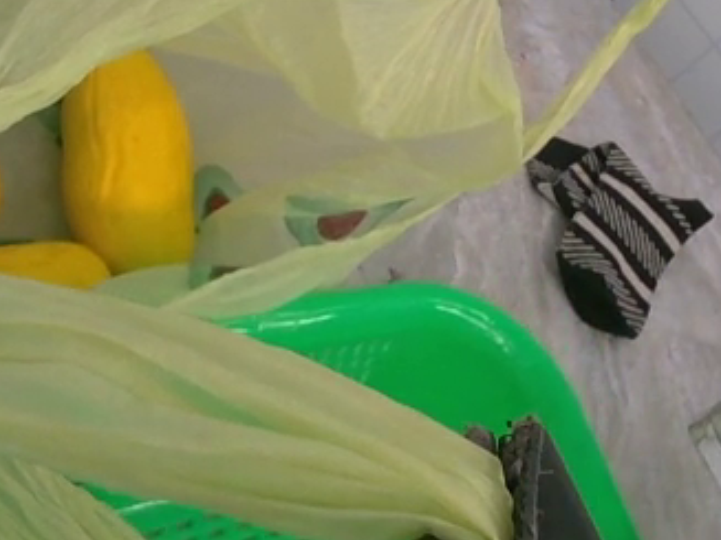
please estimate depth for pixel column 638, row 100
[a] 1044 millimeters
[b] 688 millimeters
b
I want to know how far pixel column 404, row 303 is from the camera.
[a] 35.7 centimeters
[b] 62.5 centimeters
a
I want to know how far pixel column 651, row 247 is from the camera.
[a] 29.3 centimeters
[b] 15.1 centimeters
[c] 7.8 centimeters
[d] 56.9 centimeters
d
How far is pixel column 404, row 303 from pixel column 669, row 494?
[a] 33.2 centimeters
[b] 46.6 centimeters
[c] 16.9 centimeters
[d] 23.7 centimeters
d
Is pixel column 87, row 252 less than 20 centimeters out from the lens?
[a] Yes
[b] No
b
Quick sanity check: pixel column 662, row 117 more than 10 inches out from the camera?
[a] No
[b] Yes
b
